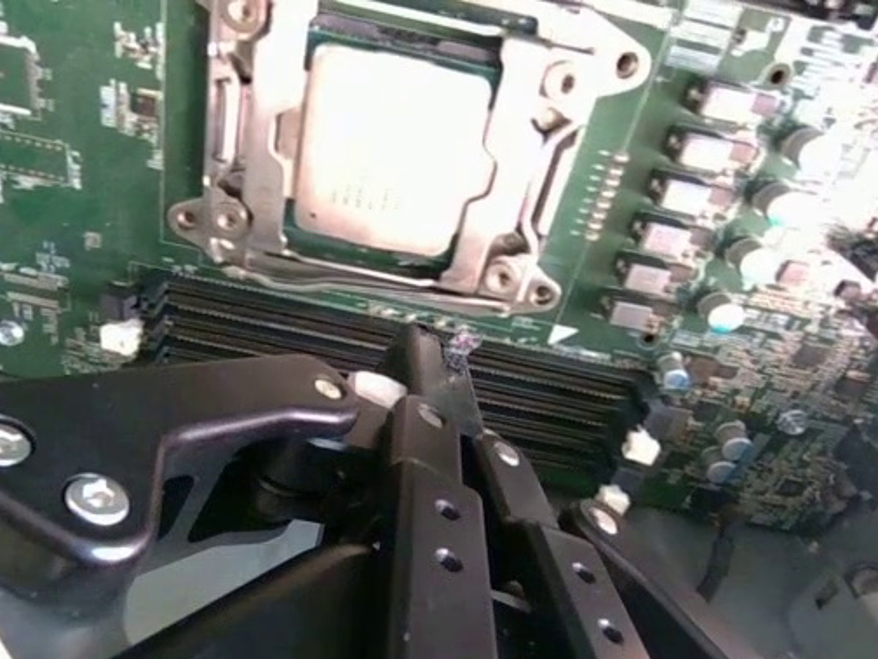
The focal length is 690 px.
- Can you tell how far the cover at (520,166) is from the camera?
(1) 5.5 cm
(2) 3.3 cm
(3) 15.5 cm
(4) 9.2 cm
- 3
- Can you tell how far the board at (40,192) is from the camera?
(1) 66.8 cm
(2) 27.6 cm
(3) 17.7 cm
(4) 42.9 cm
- 3
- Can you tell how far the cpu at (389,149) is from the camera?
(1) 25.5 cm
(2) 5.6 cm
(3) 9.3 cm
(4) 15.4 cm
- 4
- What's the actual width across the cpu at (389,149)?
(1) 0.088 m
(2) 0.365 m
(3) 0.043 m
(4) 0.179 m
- 3
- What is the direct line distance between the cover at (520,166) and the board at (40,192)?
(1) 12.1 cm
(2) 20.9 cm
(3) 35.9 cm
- 1
